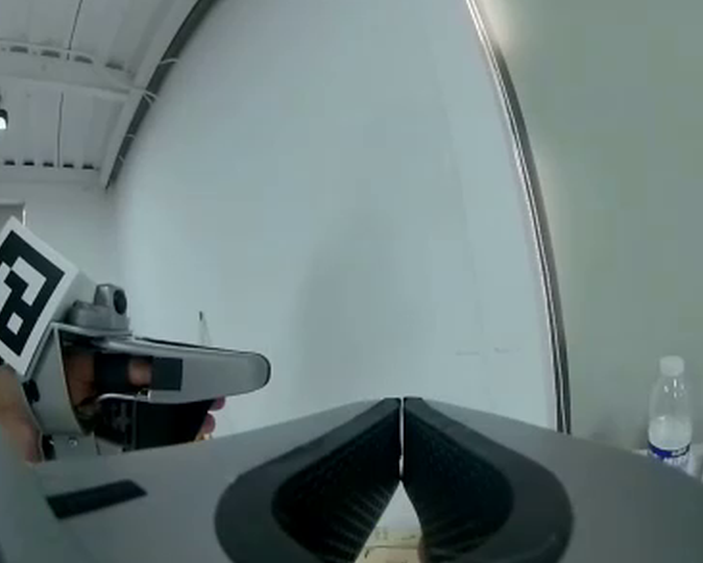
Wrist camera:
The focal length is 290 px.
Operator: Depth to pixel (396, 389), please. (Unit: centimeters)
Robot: Approx. 58.9 cm.
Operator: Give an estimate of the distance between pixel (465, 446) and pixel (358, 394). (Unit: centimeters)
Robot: Approx. 63.4 cm.
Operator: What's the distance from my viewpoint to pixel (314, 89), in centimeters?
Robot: Approx. 69.1 cm.
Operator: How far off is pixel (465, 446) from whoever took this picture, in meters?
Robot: Approx. 0.070 m.
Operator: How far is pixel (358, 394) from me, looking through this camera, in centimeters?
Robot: Approx. 66.4 cm.
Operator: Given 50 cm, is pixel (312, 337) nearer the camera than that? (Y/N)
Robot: N.
